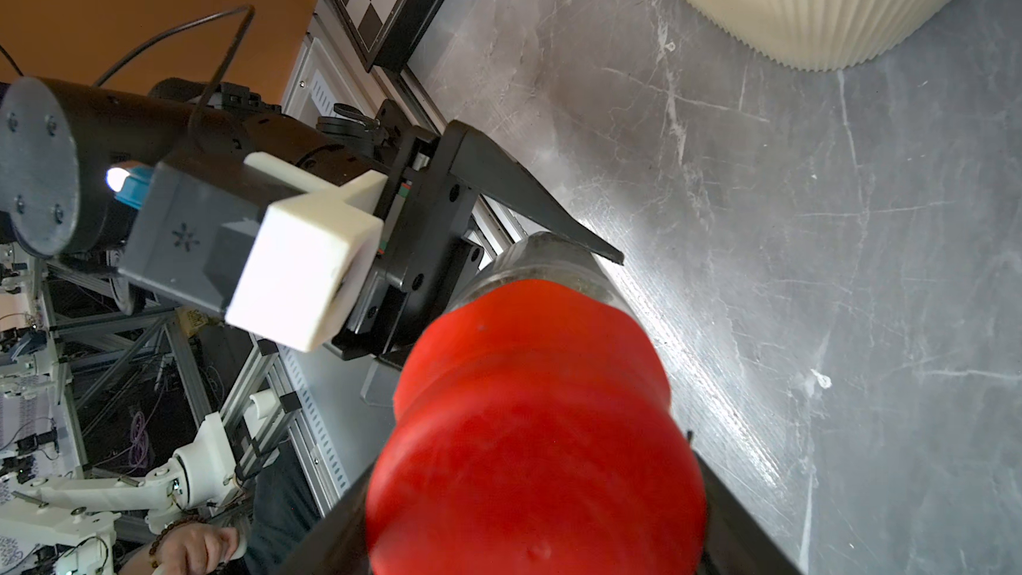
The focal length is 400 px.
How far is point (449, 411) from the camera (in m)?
0.06
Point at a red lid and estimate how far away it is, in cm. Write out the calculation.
Pixel: (536, 451)
Opposite edges: (396, 420), (673, 420)
Apparent size = 673 - 396 = 277 px
Real size ≈ 4.6 cm
Depth = focal length × real size / apparent size = 400 × 4.6 / 277 = 6.6 cm
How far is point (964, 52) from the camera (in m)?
0.22
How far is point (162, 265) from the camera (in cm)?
8.6
